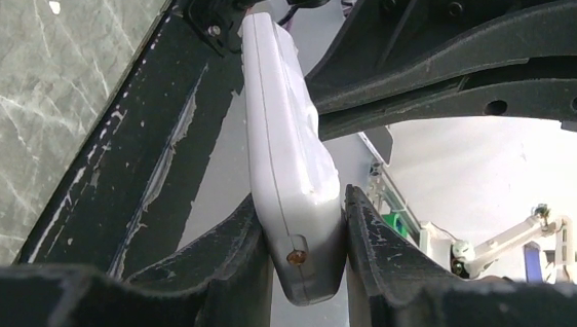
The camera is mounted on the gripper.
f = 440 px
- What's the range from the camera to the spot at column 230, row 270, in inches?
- around 3.1 inches
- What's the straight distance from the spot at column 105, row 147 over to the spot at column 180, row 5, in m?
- around 0.176 meters
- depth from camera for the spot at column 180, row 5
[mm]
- around 466 millimeters
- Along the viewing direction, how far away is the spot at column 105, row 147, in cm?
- around 38.4 centimeters
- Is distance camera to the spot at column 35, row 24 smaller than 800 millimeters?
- yes
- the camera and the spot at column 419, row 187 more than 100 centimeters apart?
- yes
